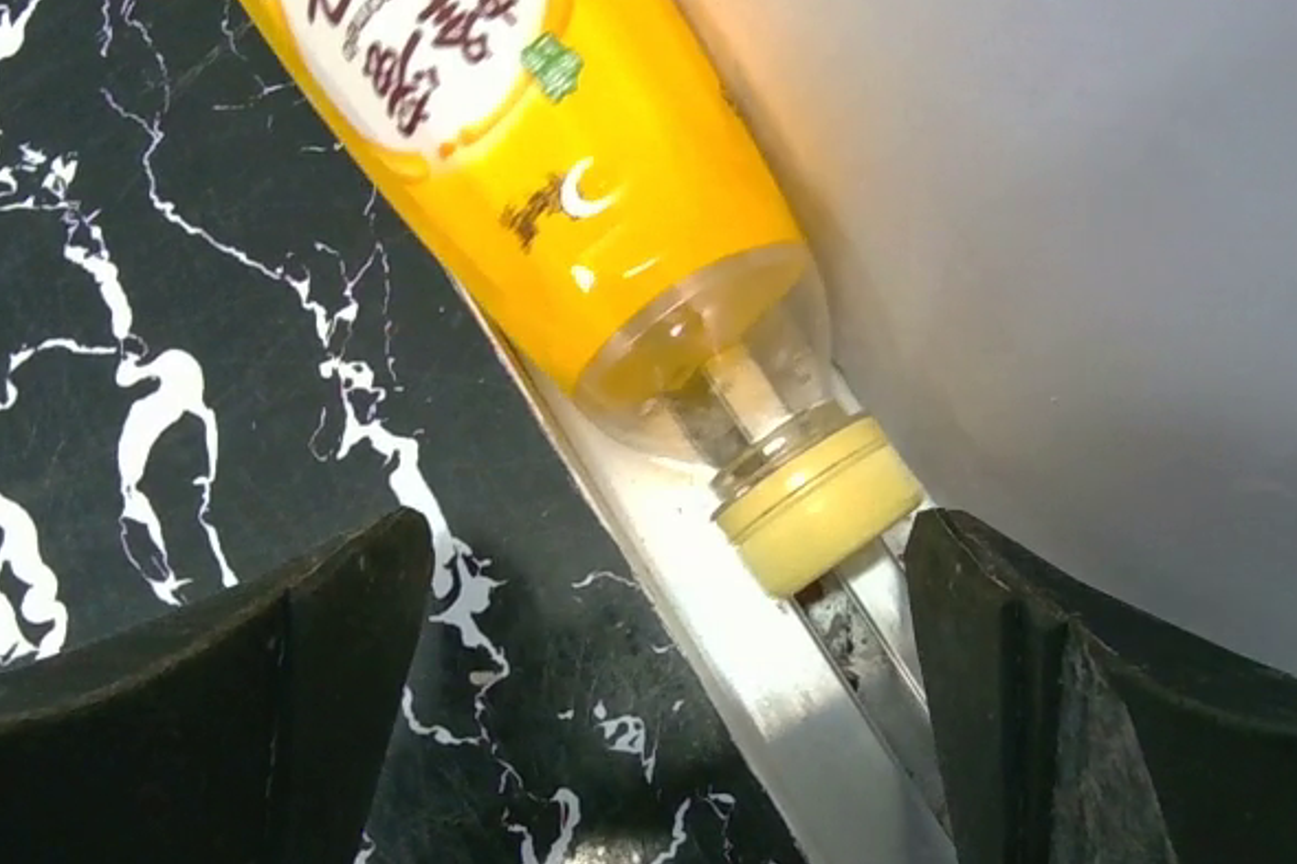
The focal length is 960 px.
If a robot misplaced the yellow plastic juice bottle near (460, 9) onto the yellow cap near (843, 493)'s location, which direction in the image fixes it, left or right?
left

If this image were rotated a full 360 degrees, on which side of the yellow cap near (843, 493) would the yellow plastic juice bottle near (460, 9) be, left or right?
left

